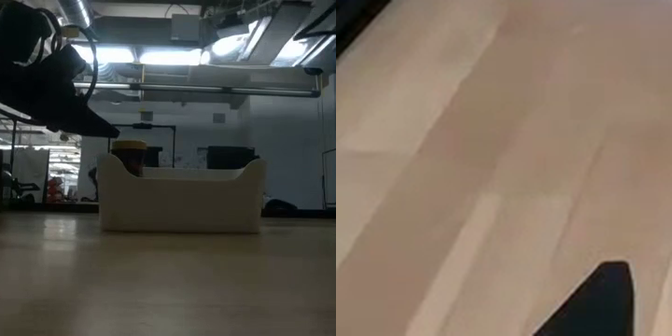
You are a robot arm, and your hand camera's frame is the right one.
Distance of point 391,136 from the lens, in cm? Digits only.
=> 39.3
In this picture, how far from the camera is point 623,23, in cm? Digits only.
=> 42.6
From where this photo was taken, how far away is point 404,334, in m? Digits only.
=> 0.286
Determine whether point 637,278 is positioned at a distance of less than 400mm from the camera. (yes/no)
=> Yes.
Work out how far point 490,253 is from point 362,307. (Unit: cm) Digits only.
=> 5.6
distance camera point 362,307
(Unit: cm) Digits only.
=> 30.3
